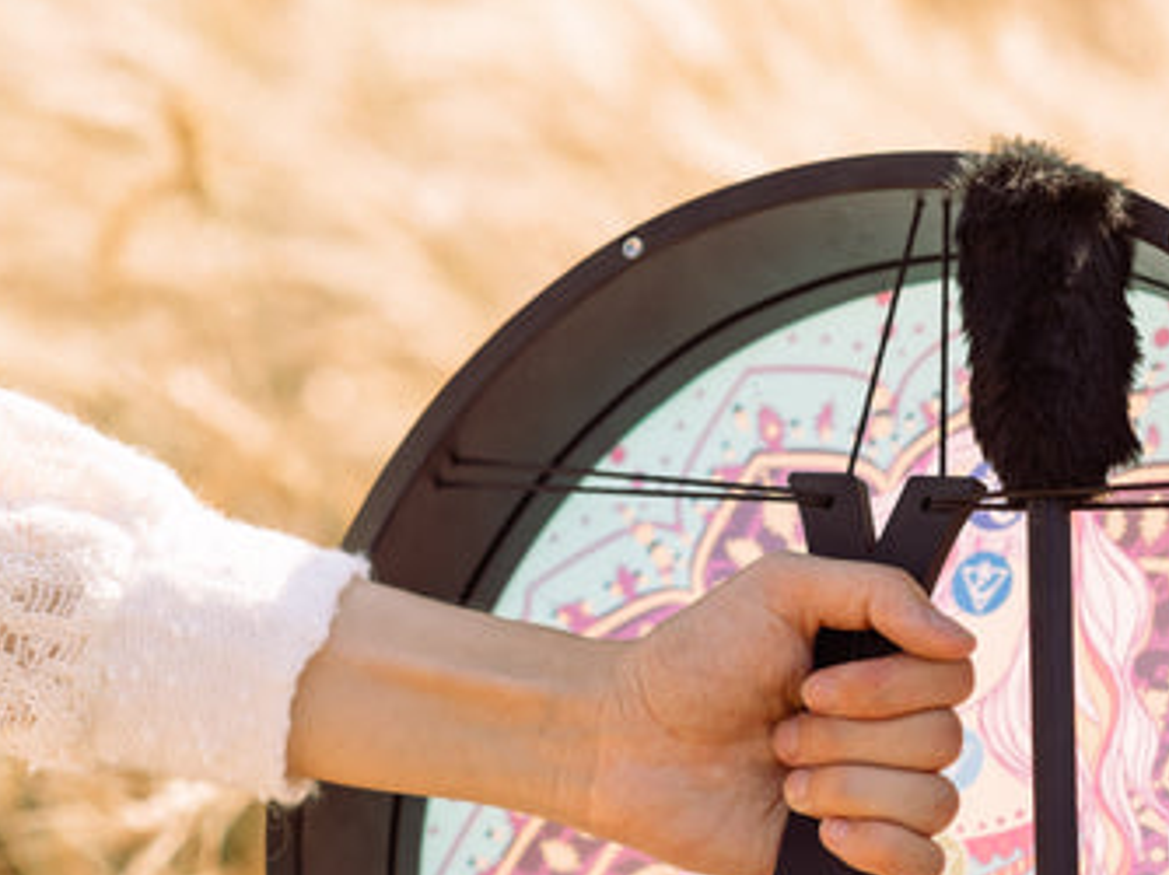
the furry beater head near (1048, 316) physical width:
4.6 cm
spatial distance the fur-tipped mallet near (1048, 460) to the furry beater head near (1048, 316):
4.2 cm
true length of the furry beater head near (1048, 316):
9.9 cm
